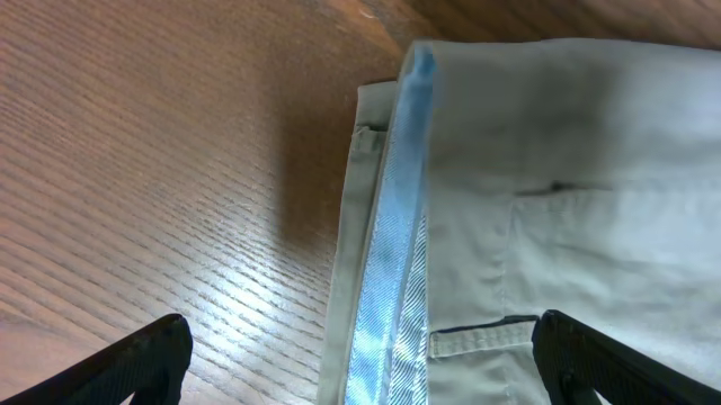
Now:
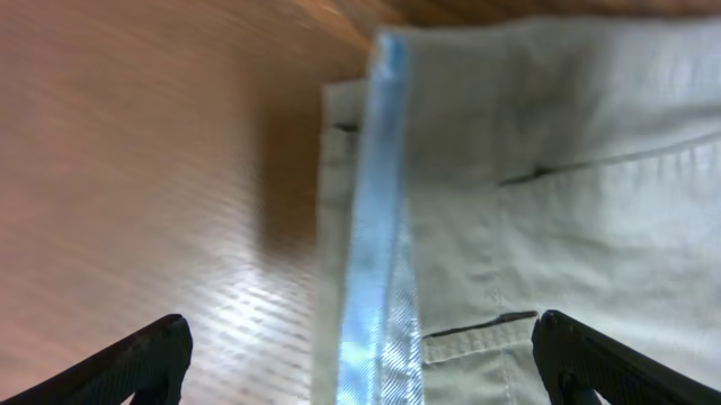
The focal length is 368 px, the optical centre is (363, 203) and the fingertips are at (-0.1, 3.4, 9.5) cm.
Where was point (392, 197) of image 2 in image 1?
[414, 196]
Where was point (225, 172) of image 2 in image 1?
[256, 160]
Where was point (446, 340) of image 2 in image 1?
[452, 337]
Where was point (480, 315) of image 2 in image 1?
[486, 316]
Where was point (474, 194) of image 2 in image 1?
[492, 202]
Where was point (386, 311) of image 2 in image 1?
[400, 304]
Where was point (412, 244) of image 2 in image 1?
[429, 244]
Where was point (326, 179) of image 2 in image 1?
[352, 174]
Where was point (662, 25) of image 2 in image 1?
[691, 54]
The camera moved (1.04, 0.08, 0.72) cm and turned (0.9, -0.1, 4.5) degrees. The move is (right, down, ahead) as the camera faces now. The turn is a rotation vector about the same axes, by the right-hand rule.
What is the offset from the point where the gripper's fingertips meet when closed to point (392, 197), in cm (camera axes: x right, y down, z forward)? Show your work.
Match in image 1: (414, 196)
Lens distortion: small
With the camera's turn undone = (414, 196) rotated by (-0.9, 0.1, -4.5) degrees = (414, 198)
Shift in x = 414 − 392 = 22 px
Pixels from centre = 414 − 363 = 51 px
Depth = (focal length × move right − pixels from centre × move ahead) / shift = (368 × 1.04 − 51 × 0.72) / 22 = (382.72 − 36.72) / 22 = 346 / 22 = 15.7 cm
Right of the camera = (x − centre x) × depth / focal length = (392 − 363) × 15.7 / 368 = 1.2 cm
Down from the camera = (y − centre y) × depth / focal length = (197 − 203) × 15.7 / 368 = -0.3 cm
Offset = (right, down, depth) − fingertips = (1.2, -0.3, 15.7) − (-0.1, 3.4, 9.5) = (1.3, -3.7, 6.2) cm
Between the fingers? no
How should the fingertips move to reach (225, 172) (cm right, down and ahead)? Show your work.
Match in image 1: (256, 160)
Lens distortion: small
With the camera's turn undone = (256, 160) rotated by (-0.9, 0.1, -4.5) degrees = (254, 174)
Shift in x = 254 − 225 = 29 px
Pixels from centre = 254 − 363 = -109 px
Depth = (focal length × move right − pixels from centre × move ahead) / shift = (368 × 1.04 − (-109) × 0.72) / 29 = (382.72 − (-78.48)) / 29 = 461.2 / 29 = 15.9 cm
Right of the camera = (x − centre x) × depth / focal length = (225 − 363) × 15.9 / 368 = -6.0 cm
Down from the camera = (y − centre y) × depth / focal length = (172 − 203) × 15.9 / 368 = -1.3 cm
Offset = (right, down, depth) − fingertips = (-6.0, -1.3, 15.9) − (-0.1, 3.4, 9.5) = (-5.9, -4.7, 6.4) cm
Between the fingers? no
